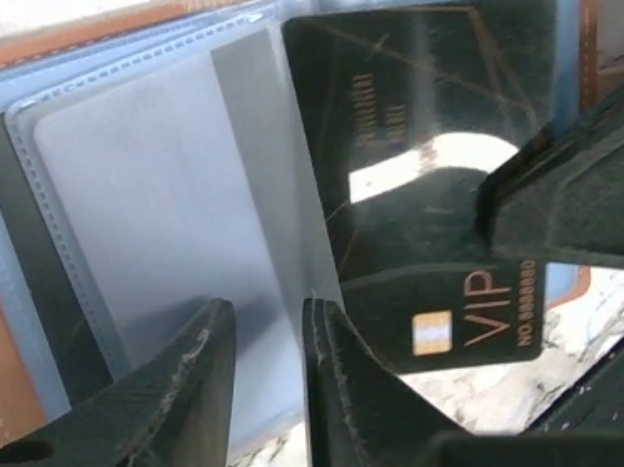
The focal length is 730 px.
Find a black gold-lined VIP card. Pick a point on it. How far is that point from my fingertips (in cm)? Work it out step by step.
Where the fingertips would meet: at (270, 315), depth ~ 14.9 cm
Black gold-lined VIP card: at (424, 80), depth ~ 14.6 cm
Forward = object depth - fingertip depth = 14.6 - 14.9 = -0.3 cm
Right of the fingertips ~ 3.1 cm
Down from the fingertips ~ -4.8 cm
Total distance = sqrt(forward**2 + right**2 + down**2) = sqrt((-0.3)**2 + 3.1**2 + (-4.8)**2) = 5.7 cm
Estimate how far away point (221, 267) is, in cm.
14.7
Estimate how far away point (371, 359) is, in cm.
10.6
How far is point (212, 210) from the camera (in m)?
0.14
